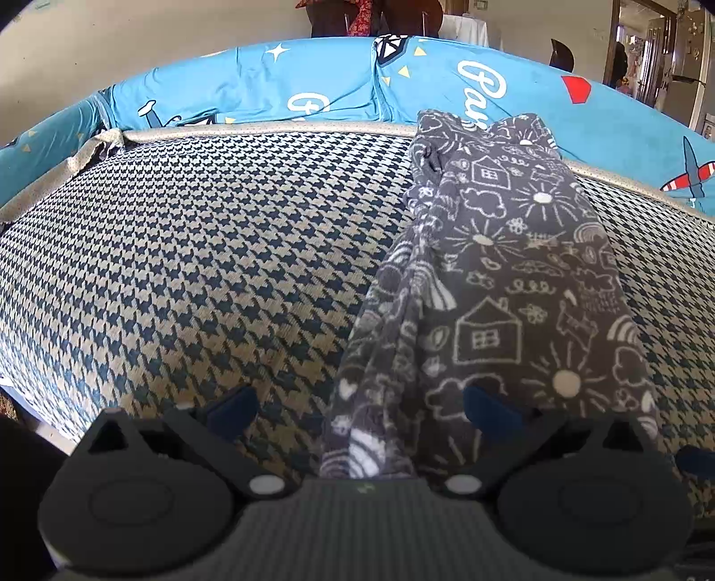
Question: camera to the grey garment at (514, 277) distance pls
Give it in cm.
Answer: Roughly 20 centimeters.

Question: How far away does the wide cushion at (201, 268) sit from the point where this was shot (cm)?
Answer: Roughly 26 centimeters.

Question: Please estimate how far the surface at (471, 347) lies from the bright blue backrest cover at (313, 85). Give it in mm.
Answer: Roughly 528 millimeters.

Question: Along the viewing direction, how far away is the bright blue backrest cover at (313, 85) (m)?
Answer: Roughly 0.48 meters.

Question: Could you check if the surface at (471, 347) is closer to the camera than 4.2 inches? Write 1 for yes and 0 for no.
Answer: 0

